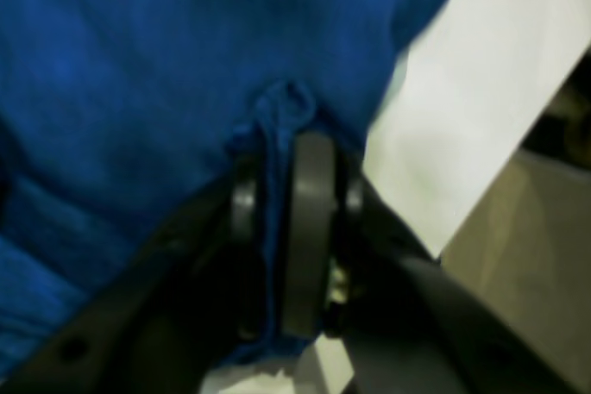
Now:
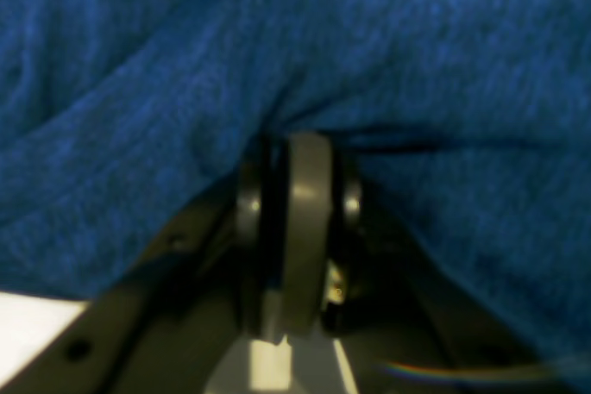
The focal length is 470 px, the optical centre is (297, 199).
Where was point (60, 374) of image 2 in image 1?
on the gripper
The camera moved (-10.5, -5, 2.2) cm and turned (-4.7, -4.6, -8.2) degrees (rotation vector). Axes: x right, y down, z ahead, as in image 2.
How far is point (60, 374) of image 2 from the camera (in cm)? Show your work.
In image 1: it moves with the camera, so can't triangulate
Estimated depth: about 5.8 cm
